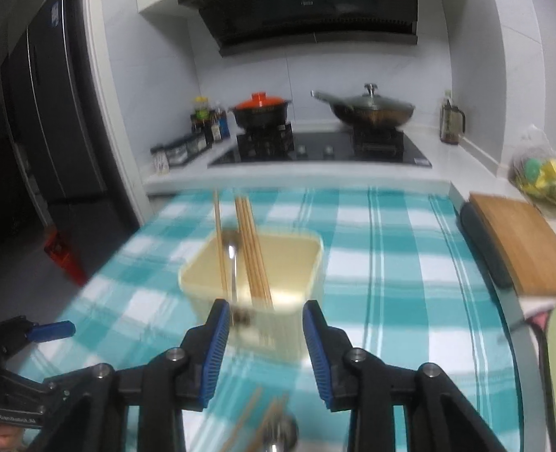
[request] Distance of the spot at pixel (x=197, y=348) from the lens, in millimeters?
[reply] 82mm
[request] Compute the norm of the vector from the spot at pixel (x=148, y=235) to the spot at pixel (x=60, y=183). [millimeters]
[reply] 879mm
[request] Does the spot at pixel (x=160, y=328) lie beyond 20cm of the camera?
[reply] yes
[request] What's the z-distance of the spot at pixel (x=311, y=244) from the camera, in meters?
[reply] 0.330m
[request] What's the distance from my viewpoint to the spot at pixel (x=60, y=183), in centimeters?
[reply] 94.9cm
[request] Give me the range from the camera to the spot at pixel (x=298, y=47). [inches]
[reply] 37.5in
